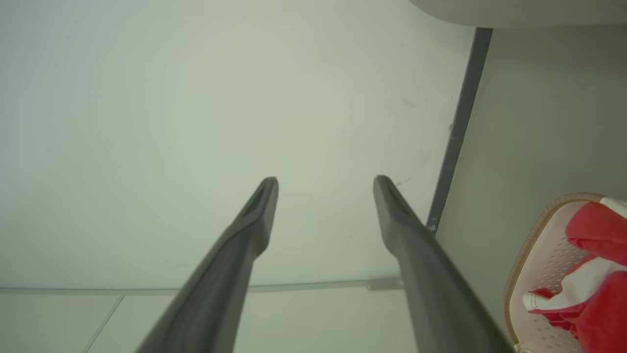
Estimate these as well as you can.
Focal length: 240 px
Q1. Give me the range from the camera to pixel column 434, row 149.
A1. Looks like 30.2 inches.

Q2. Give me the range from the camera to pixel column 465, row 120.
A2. Looks like 28.2 inches.

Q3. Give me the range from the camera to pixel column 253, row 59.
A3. Looks like 23.9 inches.

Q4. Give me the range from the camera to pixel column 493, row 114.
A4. Looks like 24.5 inches.

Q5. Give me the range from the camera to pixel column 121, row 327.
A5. Looks like 32.3 inches.

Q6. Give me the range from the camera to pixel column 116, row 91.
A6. Looks like 24.2 inches.

